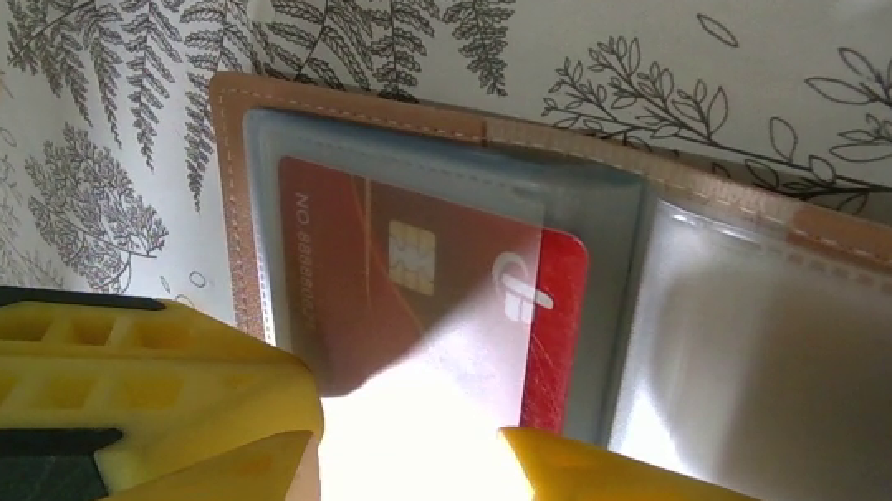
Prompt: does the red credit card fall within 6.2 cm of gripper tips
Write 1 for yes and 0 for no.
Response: 1

